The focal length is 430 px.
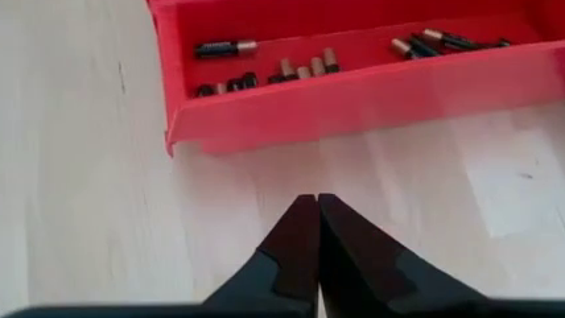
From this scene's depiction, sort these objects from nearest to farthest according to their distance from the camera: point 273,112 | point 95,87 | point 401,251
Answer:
point 401,251, point 273,112, point 95,87

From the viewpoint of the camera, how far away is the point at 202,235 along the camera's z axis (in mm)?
266

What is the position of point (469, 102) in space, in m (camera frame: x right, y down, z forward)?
(0.119, -0.036, 0.273)

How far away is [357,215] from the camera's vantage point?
9.6 centimetres

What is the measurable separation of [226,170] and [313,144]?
6.0 centimetres

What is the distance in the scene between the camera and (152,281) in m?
0.256

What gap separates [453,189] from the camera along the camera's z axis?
285mm

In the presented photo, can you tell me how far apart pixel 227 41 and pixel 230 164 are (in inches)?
3.39

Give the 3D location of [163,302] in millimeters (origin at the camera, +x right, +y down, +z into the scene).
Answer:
(-70, 84, 254)

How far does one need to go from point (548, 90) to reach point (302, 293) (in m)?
0.284

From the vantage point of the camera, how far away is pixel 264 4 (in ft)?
0.903

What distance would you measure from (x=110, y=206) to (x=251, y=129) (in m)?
0.104

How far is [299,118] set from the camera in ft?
0.778

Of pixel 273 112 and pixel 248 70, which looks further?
pixel 248 70

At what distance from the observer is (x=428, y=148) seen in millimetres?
294

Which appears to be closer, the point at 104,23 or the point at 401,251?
the point at 401,251

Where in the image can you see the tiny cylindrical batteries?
(304, 71)

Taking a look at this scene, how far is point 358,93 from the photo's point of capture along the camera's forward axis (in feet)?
0.716
